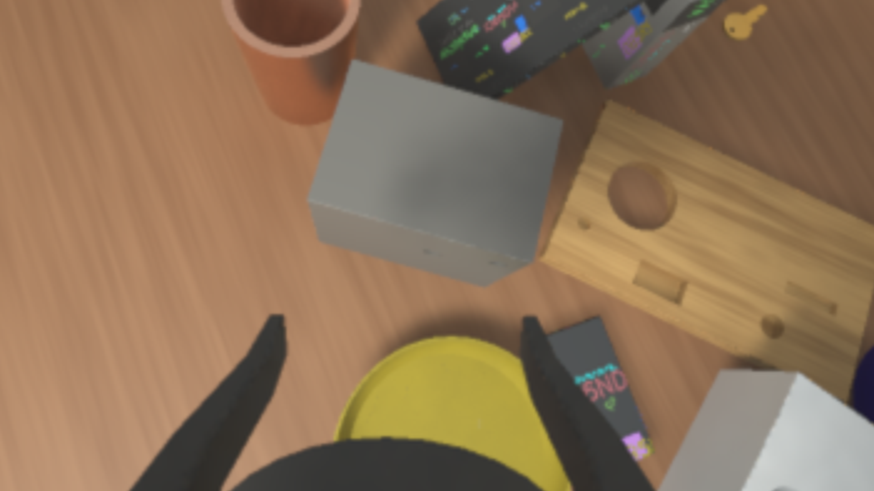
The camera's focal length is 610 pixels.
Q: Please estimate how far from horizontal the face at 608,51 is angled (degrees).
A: Approximately 90 deg.
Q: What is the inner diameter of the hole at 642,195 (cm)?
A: Approximately 4.4 centimetres.
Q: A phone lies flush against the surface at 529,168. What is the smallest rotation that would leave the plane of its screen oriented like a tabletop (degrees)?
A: Approximately 0 deg.
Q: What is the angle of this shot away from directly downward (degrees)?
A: Approximately 13 deg.
